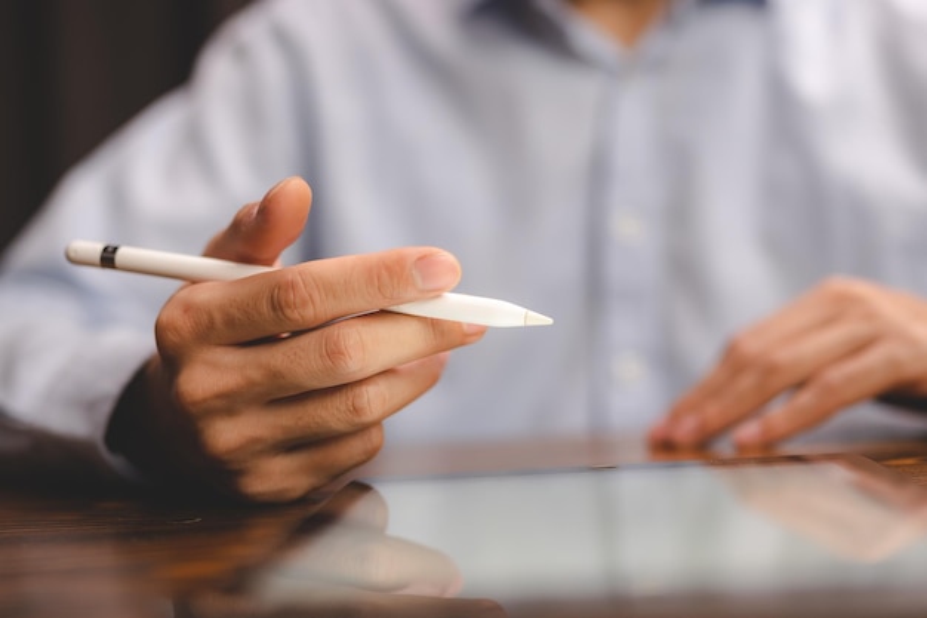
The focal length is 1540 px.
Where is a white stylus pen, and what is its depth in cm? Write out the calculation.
Location: (234, 271)
Endpoints: (65, 249), (550, 320)
Size in pixels = √((550 − 65)² + (320 − 249)²) = 490 px
Real size ≈ 16.6 cm
Distance from the camera = focal length × real size / size in pixels = 1540 × 16.6 / 490 = 52.2 cm
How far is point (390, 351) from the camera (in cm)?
50.0
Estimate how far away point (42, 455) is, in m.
0.62
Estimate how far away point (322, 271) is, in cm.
49.3
